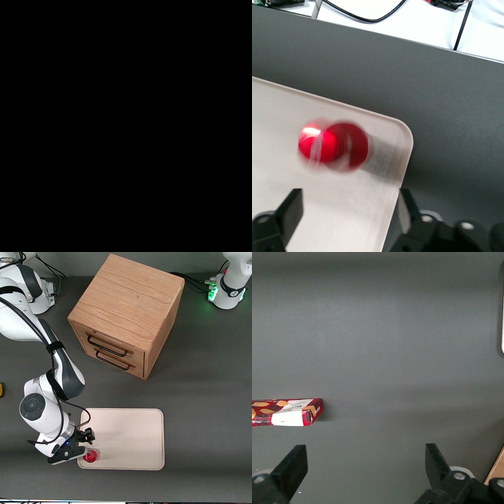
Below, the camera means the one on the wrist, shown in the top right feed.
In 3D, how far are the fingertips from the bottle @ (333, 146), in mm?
About 44 mm.
